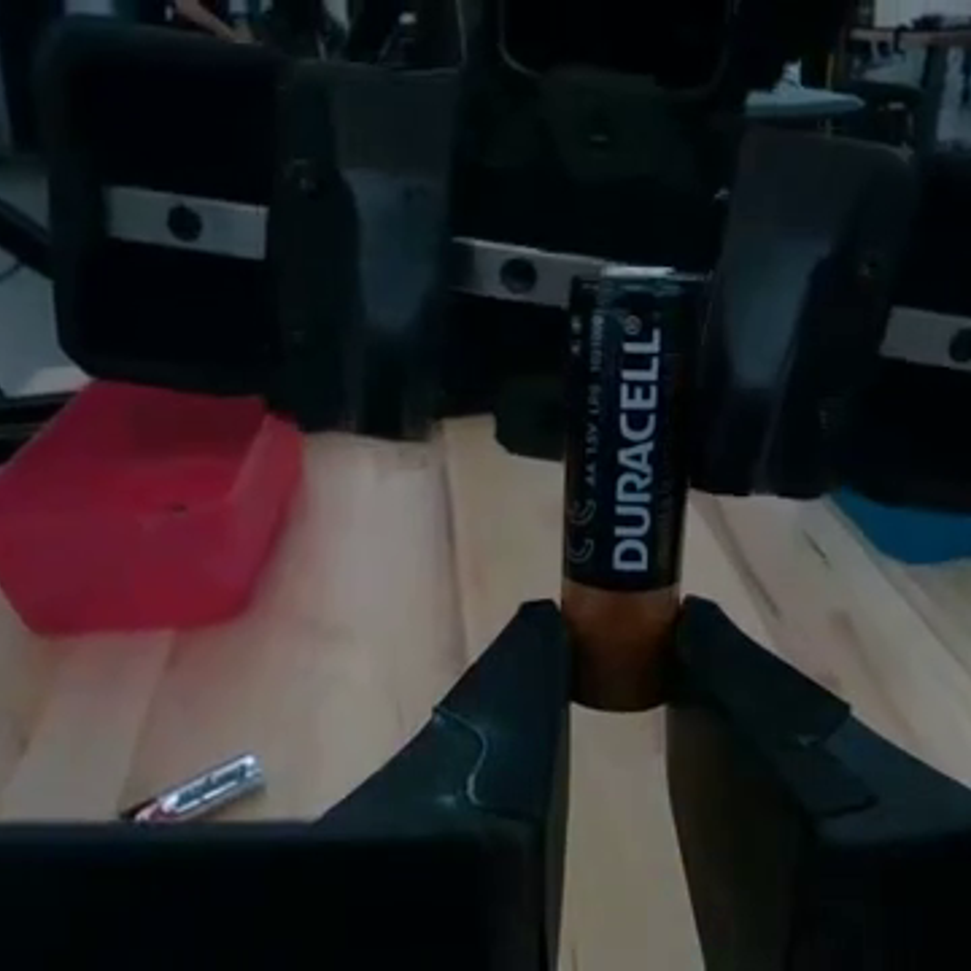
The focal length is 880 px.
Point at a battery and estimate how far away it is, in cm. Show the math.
Location: (640, 300)
Edge pixels: (602, 706), (640, 268)
Size in pixels = √((640 − 602)² + (706 − 268)²) = 440 px
True size ≈ 4.9 cm
Distance = focal length × true size ÷ size in pixels = 880 × 4.9 ÷ 440 = 9.8 cm
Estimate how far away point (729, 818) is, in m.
0.075
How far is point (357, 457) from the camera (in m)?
0.574
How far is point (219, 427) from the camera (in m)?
0.558
